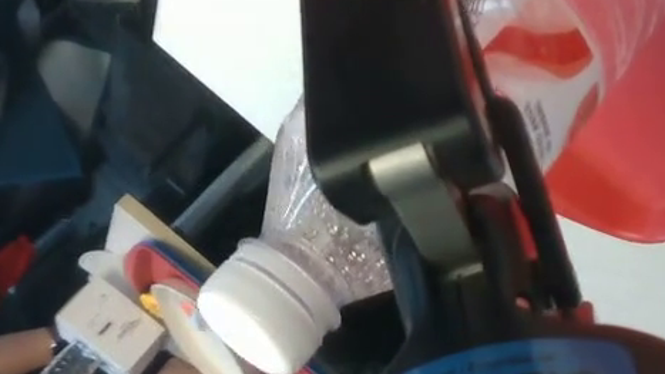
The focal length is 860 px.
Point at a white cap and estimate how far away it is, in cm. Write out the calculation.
Location: (262, 302)
Edge pixels: (221, 266), (314, 352)
Size in pixels = √((314 − 221)² + (352 − 266)²) = 127 px
Real size ≈ 3.2 cm
Depth = focal length × real size / size in pixels = 860 × 3.2 / 127 = 21.7 cm
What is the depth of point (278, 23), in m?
0.531
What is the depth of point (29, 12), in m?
2.097
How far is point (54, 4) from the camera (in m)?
2.228
